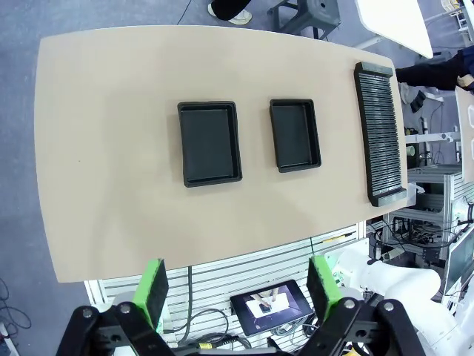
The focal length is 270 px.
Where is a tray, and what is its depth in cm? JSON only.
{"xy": [211, 156], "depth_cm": 62.9}
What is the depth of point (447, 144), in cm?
260.8
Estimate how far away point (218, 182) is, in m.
0.61
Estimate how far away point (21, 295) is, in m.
1.13
